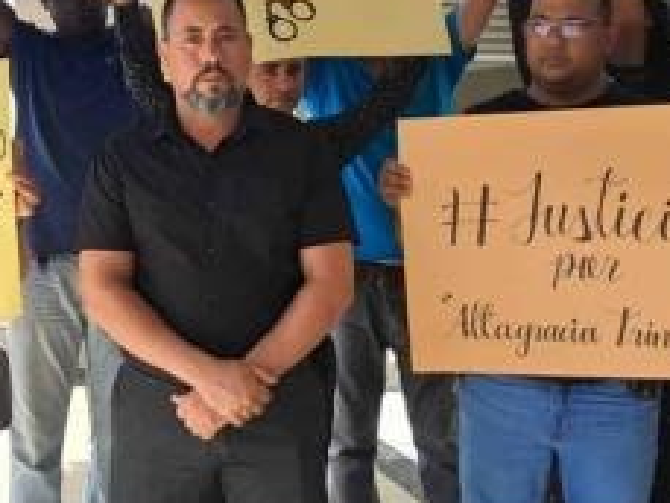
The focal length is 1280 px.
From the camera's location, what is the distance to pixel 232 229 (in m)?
2.53

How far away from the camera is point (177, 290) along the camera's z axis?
99.5 inches

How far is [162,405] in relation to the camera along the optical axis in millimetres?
2551

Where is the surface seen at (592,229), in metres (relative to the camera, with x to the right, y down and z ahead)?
(0.55, -0.05, 2.87)

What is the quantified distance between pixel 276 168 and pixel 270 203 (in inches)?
2.9

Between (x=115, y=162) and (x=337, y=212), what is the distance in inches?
18.2

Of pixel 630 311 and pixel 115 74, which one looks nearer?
pixel 630 311

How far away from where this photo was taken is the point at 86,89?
11.5 feet

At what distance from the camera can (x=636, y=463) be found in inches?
111

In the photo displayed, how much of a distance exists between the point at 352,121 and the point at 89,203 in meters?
0.89

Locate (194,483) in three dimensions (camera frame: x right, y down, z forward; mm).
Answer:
(-281, 463, 2568)

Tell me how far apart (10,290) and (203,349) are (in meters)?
0.57

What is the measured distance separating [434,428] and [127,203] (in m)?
1.34

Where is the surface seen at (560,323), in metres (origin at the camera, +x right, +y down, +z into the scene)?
(0.48, 0.15, 2.84)

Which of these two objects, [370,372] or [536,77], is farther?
[370,372]

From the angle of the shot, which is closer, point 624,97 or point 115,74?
point 624,97

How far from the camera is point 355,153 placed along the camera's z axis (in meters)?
3.25

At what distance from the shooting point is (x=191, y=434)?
100 inches

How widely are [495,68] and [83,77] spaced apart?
5.87 metres

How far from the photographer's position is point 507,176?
285 centimetres

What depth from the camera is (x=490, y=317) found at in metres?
2.87
